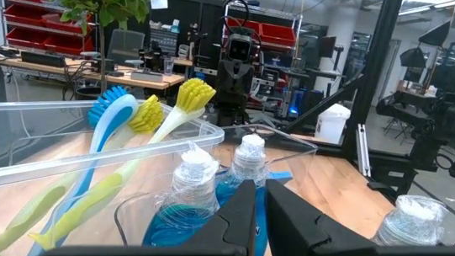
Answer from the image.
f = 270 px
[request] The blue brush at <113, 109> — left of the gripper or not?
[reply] Yep
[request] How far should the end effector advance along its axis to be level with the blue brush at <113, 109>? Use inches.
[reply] Approx. 9.6 inches
